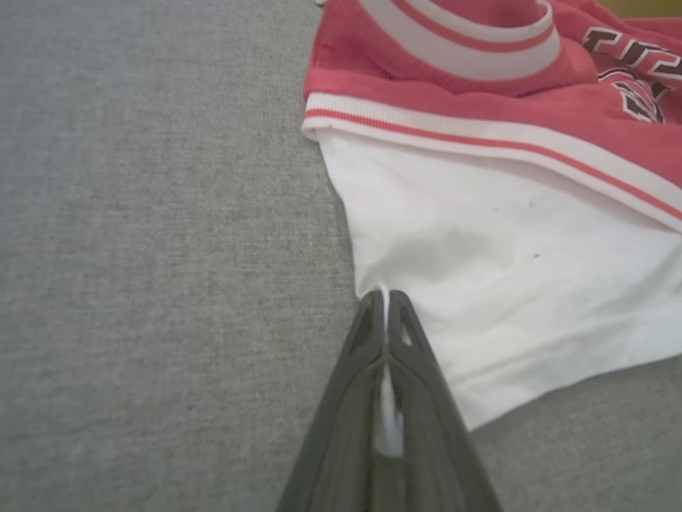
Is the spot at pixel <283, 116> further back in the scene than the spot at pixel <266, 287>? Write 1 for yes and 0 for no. 1
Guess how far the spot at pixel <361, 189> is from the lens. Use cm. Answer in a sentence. Its depth is about 11.1 cm.
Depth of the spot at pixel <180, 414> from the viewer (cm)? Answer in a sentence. The camera is 8.0 cm from the spot at pixel <180, 414>.
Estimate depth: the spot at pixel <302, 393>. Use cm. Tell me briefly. 8.5 cm or so.
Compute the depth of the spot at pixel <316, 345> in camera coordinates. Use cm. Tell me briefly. Close to 9.1 cm.
